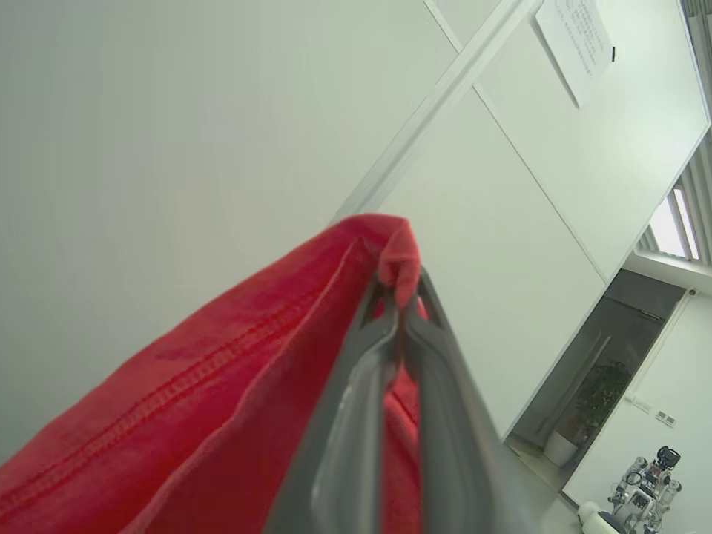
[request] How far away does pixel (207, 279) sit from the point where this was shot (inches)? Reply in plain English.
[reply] In this image, the depth of pixel (207, 279) is roughly 27.0 in.
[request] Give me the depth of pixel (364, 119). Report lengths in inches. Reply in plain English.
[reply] The estimated depth of pixel (364, 119) from the camera is 28.2 in.
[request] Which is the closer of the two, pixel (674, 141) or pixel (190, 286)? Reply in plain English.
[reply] For pixel (674, 141) versus pixel (190, 286), closer to the camera is pixel (190, 286).
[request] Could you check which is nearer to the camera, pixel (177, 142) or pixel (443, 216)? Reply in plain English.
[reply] Depth-wise, of pixel (177, 142) and pixel (443, 216), the nearer is pixel (177, 142).
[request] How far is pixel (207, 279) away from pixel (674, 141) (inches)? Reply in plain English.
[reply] The direct distance between pixel (207, 279) and pixel (674, 141) works out to 56.4 in.
